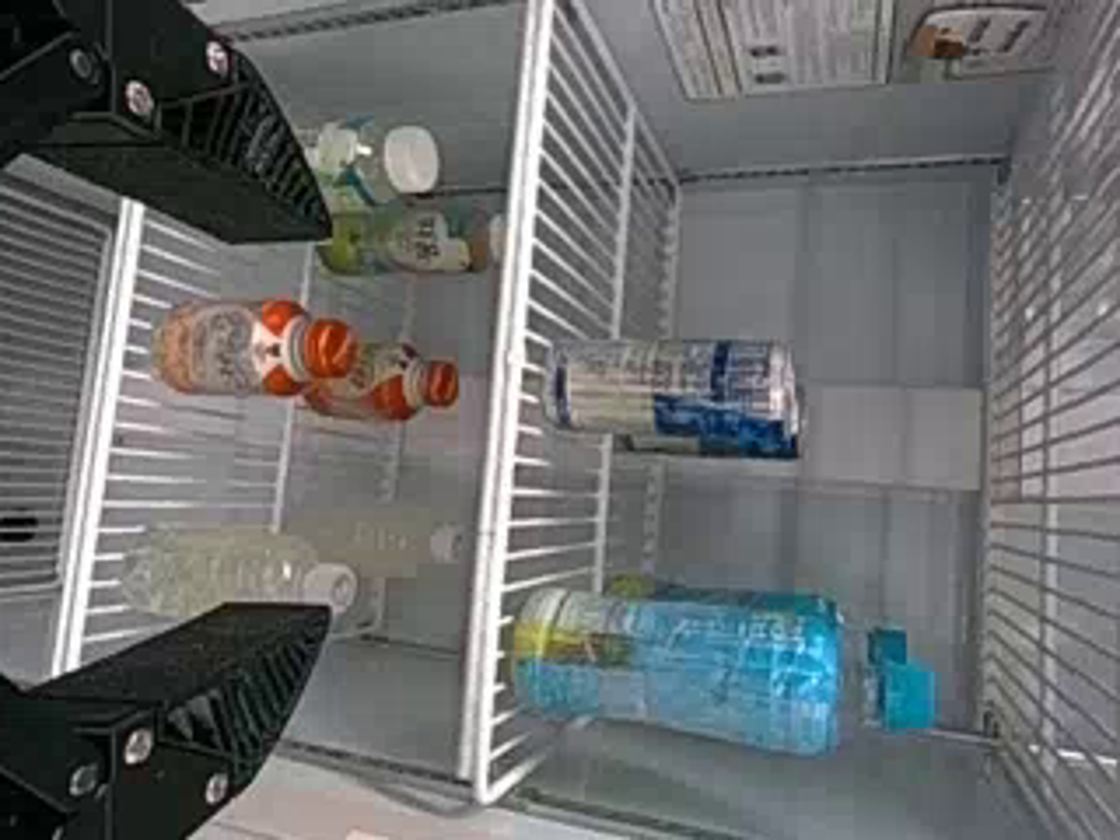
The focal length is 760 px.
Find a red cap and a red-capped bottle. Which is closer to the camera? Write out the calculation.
Red cap: pixel (442, 376), depth ≈ 62.0 cm
Red-capped bottle: pixel (232, 348), depth ≈ 47.5 cm
Depths: 47.5 < 62.0
Closer: red-capped bottle
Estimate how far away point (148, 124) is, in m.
0.117
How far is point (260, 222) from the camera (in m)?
0.155
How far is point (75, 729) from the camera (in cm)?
10.3
